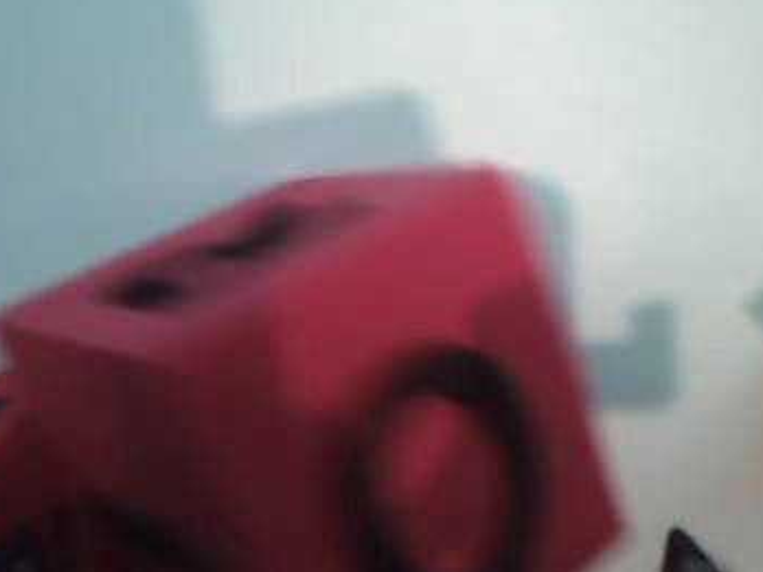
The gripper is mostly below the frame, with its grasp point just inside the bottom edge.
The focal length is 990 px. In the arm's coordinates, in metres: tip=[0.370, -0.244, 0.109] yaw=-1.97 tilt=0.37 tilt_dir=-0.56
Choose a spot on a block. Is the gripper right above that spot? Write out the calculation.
Block: at (319, 395)
Spot straight below the gripper: (349, 562)
Gap right in the picture: about -0.003 m
Gap up in the picture: about 0.016 m
Picture right, in the arm's axes = (cos(yaw), sin(yaw)) = (cos(-1.97), sin(-1.97)) = (-0.389, -0.921)
Picture up, in the arm's axes = (-sin(yaw), cos(yaw)) = (0.921, -0.389)
Move = gap right * picture right + gap up * picture up = -0.003 * (-0.389, -0.921) + 0.016 * (0.921, -0.389) = (0.016, -0.003) m
Goal = tip + move = (0.370, -0.244) + (0.016, -0.003) = (0.386, -0.247) m
Length of the move = sqrt(0.016^2 + (-0.003)^2) = 0.016 m
Lined up (within 0.02 m)? 0.016 < 0.02, so yes
